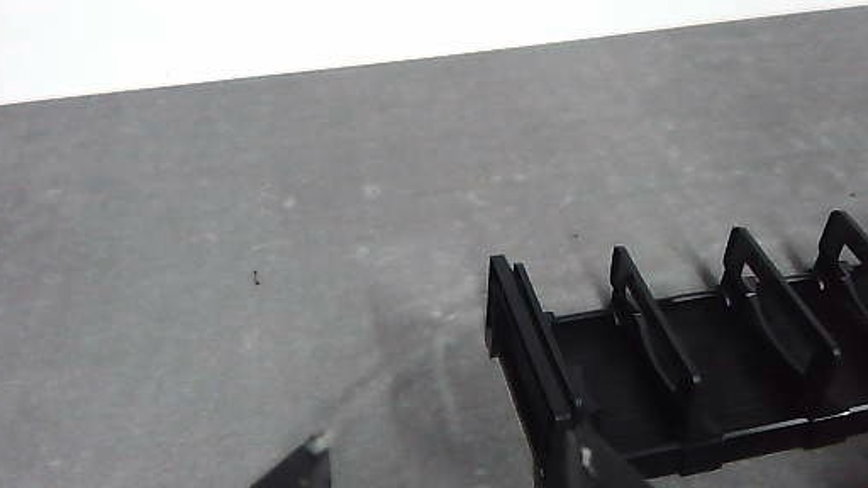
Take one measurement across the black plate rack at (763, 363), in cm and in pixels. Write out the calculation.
True size ≈ 12.8 cm
Opposite edges: (727, 241), (757, 454)
Size in pixels = √((757 - 727)² + (454 - 241)²) = 215 px
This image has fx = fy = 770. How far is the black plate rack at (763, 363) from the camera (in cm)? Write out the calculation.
Distance = focal length × true size / size in pixels = 770 × 12.8 / 215 = 45.8 cm
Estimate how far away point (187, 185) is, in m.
0.63
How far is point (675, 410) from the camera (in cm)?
43.6
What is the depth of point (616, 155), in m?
0.65
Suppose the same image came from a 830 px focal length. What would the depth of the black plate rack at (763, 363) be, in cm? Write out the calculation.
Distance = focal length × true size / size in pixels = 830 × 12.8 / 215 = 49.4 cm
